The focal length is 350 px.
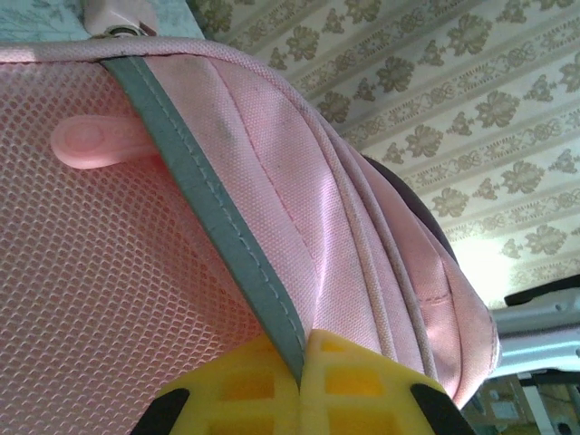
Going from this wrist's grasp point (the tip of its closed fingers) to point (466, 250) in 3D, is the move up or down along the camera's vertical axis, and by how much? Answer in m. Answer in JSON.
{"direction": "down", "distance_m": 0.036}

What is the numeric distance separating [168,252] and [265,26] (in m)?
0.735

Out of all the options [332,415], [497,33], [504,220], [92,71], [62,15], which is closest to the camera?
[332,415]

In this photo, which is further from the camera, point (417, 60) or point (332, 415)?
point (417, 60)

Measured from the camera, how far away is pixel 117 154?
91mm

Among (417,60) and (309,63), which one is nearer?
(417,60)

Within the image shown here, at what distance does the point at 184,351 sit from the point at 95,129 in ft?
0.214

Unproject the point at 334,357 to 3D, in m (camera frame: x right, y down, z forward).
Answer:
(0.009, 0.030, 0.075)

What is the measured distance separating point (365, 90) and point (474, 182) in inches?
11.25

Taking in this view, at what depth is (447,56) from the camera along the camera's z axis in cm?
63.4

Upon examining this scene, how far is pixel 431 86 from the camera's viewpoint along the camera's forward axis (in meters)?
0.661

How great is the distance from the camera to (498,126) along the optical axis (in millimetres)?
652

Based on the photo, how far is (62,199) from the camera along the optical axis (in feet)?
0.299

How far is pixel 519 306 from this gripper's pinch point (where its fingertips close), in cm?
26.9

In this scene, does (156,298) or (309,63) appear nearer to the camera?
(156,298)

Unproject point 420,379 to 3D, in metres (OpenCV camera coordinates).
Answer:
(0.024, 0.030, 0.066)

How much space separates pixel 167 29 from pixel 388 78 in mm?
412

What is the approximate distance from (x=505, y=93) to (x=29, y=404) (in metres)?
0.752

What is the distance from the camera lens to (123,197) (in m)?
0.096

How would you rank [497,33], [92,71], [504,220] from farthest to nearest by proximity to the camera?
1. [504,220]
2. [497,33]
3. [92,71]

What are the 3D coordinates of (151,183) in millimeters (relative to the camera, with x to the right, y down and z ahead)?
(-38, -9, 95)

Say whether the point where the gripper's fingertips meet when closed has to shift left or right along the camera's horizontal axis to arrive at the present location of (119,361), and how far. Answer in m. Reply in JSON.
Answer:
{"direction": "left", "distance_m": 0.050}

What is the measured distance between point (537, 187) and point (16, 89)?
2.607ft

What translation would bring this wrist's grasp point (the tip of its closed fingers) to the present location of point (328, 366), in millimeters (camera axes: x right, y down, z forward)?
(5, -4, -22)

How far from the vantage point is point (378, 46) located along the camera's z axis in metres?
0.663

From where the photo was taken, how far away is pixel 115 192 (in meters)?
0.095

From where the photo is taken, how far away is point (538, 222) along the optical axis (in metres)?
0.694
